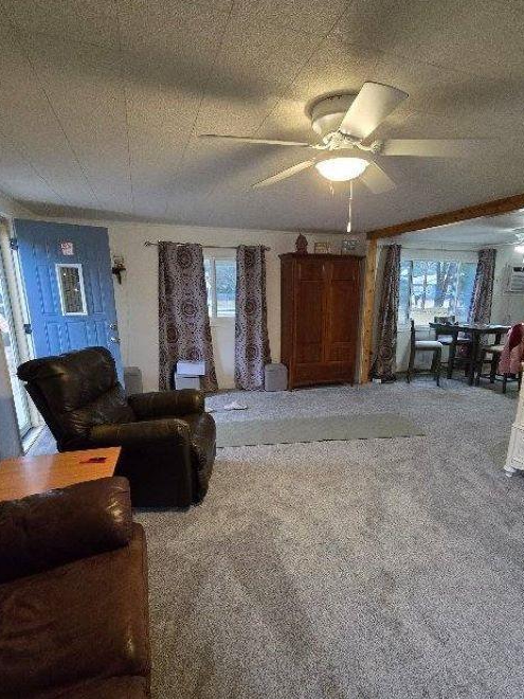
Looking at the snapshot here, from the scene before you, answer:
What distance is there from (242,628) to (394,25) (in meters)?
2.21

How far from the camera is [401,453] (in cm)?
301

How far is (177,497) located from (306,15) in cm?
231

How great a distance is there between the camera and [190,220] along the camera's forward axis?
14.8 ft

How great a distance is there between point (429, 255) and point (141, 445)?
5.65 metres

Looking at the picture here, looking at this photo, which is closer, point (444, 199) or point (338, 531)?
point (338, 531)

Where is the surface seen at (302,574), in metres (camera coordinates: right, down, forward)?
(0.21, 1.14, 1.70)

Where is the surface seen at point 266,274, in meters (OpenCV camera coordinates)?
(0.08, -1.01, 5.13)

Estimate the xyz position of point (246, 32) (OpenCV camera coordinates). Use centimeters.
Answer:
(-4, -96, 120)

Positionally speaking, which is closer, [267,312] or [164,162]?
[164,162]

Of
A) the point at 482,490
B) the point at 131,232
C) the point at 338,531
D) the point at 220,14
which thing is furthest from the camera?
the point at 131,232

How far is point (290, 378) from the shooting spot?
4.98 metres

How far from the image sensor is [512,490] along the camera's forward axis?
2391 millimetres

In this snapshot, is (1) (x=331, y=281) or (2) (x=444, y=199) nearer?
(2) (x=444, y=199)

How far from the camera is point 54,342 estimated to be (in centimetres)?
378

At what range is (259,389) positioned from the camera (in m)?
5.11

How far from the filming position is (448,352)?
619 cm

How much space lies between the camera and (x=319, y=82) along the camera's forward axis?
1.46 meters

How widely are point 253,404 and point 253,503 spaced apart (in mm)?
2156

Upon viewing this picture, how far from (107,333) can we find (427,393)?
4.12 meters

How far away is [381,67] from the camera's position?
1346mm

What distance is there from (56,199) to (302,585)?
3.78m

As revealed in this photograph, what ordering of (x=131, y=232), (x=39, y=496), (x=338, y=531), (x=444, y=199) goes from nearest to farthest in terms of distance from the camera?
(x=39, y=496), (x=338, y=531), (x=444, y=199), (x=131, y=232)
